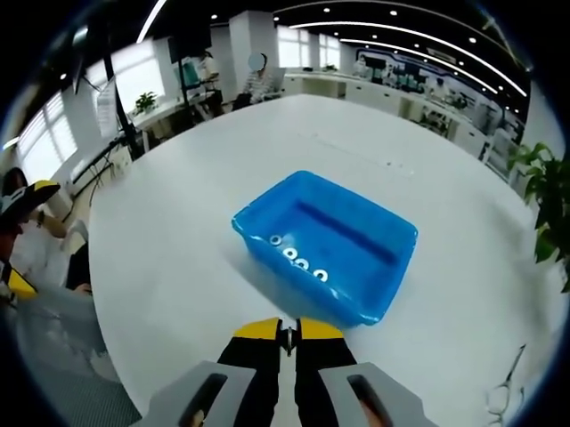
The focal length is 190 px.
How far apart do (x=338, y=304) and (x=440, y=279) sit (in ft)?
0.542

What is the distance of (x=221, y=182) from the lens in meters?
0.320

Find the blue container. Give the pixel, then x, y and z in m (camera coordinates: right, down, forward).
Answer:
(356, 232), at (0.088, 0.005, 0.227)

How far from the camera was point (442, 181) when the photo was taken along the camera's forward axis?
31.8 cm

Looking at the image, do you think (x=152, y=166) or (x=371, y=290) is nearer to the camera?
(x=371, y=290)

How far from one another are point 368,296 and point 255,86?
2290mm

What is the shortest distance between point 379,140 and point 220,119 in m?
0.577

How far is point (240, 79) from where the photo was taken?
117.20 inches

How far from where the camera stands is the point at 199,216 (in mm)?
266

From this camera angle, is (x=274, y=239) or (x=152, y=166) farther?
(x=152, y=166)

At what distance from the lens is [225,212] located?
0.270 metres

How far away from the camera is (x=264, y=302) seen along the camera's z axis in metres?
0.182

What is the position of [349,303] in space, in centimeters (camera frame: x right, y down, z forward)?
(4.7, 5.7, 13.0)

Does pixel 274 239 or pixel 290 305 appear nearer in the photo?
pixel 290 305

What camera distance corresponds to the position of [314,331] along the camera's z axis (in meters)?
0.089

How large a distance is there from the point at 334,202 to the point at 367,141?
1.022ft

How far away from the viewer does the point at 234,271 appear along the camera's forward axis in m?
0.207

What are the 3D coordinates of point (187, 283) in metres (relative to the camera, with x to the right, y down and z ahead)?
(-0.119, 0.066, 0.196)
